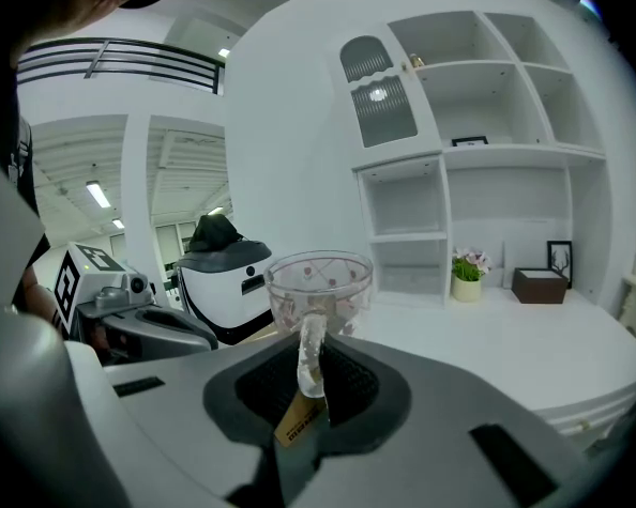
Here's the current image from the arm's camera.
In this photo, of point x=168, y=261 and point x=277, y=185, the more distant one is point x=168, y=261.
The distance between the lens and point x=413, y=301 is 54 cm.
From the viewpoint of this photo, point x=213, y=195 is 395 cm away.
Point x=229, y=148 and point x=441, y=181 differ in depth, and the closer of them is point x=441, y=181.
